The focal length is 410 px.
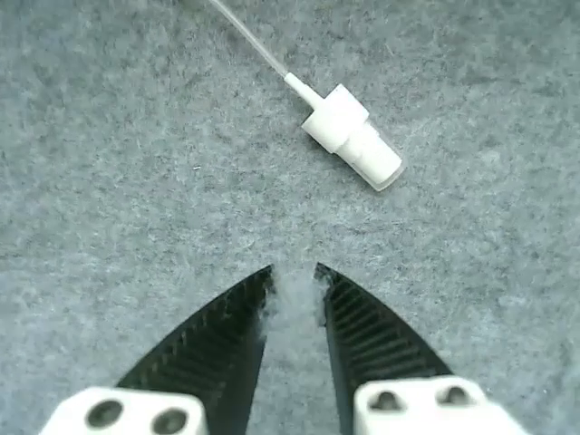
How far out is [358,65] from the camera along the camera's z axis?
17.6 centimetres

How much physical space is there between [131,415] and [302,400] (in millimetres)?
138

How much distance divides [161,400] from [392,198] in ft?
0.437

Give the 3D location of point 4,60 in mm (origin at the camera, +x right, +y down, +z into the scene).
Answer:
(-128, -70, 183)

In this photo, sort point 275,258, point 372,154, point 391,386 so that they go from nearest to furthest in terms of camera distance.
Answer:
point 391,386 < point 372,154 < point 275,258

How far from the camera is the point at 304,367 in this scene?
19.2 cm

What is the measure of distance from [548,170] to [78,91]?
0.209 meters

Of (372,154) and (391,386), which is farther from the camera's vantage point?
(372,154)

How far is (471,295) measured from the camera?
0.607 ft

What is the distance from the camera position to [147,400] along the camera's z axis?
0.075 meters

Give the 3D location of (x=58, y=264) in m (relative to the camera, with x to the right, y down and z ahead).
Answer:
(-0.108, 0.022, 0.191)

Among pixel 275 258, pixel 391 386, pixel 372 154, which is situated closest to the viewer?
pixel 391 386

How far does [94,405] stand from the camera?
7.3 cm

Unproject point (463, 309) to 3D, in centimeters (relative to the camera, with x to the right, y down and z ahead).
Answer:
(7.9, 4.2, 18.6)

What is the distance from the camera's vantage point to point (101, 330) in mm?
194

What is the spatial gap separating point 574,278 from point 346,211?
105 millimetres

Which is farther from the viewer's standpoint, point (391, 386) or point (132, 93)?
point (132, 93)

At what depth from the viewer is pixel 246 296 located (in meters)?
0.123

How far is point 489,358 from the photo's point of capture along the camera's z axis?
188 mm

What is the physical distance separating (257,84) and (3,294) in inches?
6.10

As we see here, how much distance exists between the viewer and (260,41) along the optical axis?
0.582 ft

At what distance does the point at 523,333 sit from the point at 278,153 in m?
0.138
